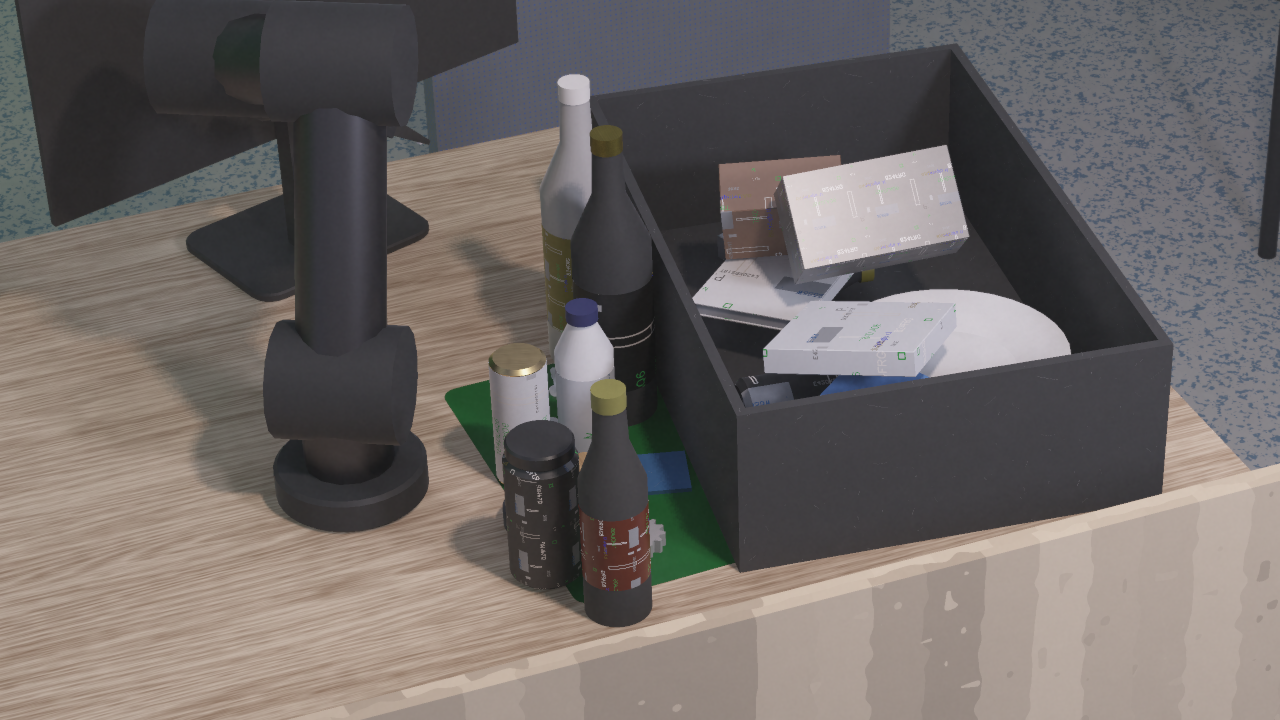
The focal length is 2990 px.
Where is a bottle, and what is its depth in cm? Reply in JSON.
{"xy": [580, 368], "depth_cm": 275.4}
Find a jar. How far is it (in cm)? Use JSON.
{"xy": [542, 504], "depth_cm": 259.9}
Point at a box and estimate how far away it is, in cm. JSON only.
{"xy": [870, 214], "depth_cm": 285.4}
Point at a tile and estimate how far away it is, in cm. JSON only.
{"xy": [666, 472], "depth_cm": 279.4}
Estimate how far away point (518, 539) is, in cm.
263.1
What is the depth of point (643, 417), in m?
2.869
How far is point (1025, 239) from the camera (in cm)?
298.0
